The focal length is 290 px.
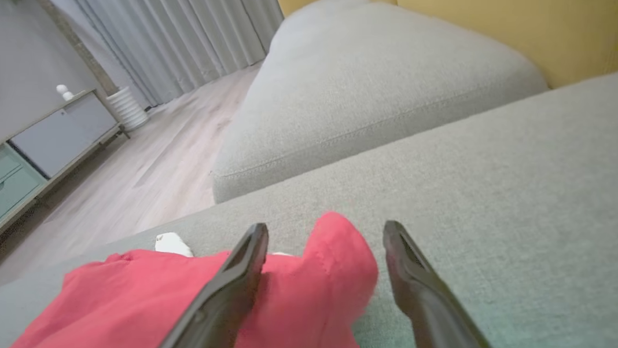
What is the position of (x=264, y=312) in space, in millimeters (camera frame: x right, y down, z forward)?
(-14, 43, 85)

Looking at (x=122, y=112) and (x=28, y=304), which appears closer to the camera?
(x=28, y=304)

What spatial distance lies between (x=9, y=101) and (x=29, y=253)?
1381 mm

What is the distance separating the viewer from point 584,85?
0.263 meters

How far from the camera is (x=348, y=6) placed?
1381mm

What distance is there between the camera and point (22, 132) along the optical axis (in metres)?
1.847

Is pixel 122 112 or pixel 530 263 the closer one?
pixel 530 263

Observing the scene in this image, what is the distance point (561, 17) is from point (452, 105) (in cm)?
18.1

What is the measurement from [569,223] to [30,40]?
3.593 m

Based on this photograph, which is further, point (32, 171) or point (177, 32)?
point (177, 32)

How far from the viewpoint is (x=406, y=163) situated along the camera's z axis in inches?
9.43

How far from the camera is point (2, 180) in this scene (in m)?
1.652

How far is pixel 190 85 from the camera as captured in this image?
11.717ft

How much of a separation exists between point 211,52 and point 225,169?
333.8 centimetres

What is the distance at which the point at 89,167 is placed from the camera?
2.461 metres

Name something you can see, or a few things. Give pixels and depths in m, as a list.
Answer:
- low cabinet (21, 156): 1.805 m

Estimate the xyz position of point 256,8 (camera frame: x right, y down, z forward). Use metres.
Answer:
(-0.543, -1.694, 3.155)

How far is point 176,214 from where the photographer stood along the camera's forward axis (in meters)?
1.168
